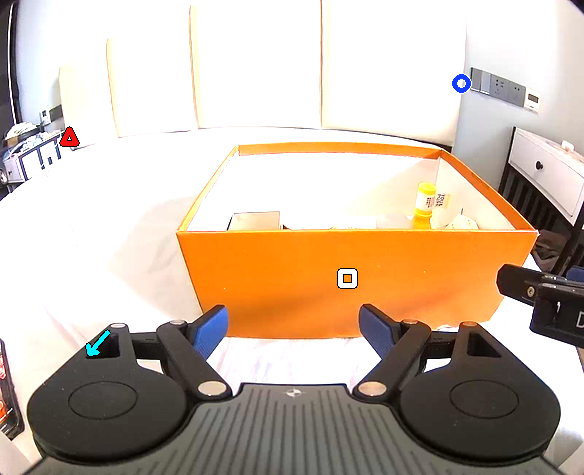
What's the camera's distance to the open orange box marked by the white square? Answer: The open orange box marked by the white square is at a depth of 18.8 cm.
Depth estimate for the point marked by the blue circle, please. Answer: From the lens, the point marked by the blue circle is about 63.1 cm away.
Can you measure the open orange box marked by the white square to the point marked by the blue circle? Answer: Between the open orange box marked by the white square and the point marked by the blue circle, the distance is 85.6 cm.
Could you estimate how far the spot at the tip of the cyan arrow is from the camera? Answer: The z-distance from the camera to the spot at the tip of the cyan arrow is 6.6 cm.
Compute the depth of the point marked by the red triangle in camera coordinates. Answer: The point marked by the red triangle is at a depth of 103.9 cm.
